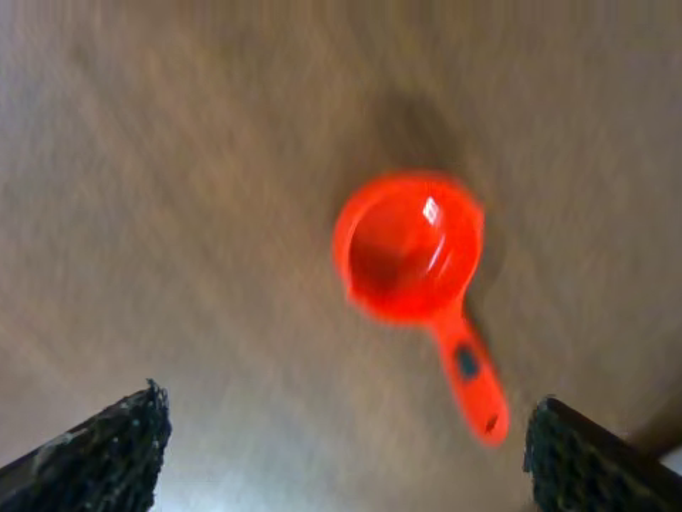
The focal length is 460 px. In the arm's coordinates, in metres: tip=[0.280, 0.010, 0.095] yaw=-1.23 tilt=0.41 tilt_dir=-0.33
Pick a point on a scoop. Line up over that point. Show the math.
Scoop: pixel (409, 256)
Going straight down, the gripper lands at: (288, 301)
Gap right in the picture ≈ 0.053 m
Gap up in the picture ≈ 0.020 m
Picture right, in the arm's axes = (cos(yaw), sin(yaw)) = (cos(-1.23), sin(-1.23)) = (0.334, -0.942)
Picture up, in the arm's axes = (-sin(yaw), cos(yaw)) = (0.942, 0.334)
Move = gap right · picture right + gap up · picture up = 0.053 · (0.334, -0.942) + 0.020 · (0.942, 0.334) = (0.037, -0.043) m
Goal = tip + move = (0.280, 0.010) + (0.037, -0.043) = (0.317, -0.033) m
Length of the move = √(0.037² + (-0.043)²) = 0.057 m
Lined up to begin with (within 0.02 m)? 0.057 ≥ 0.02, so no
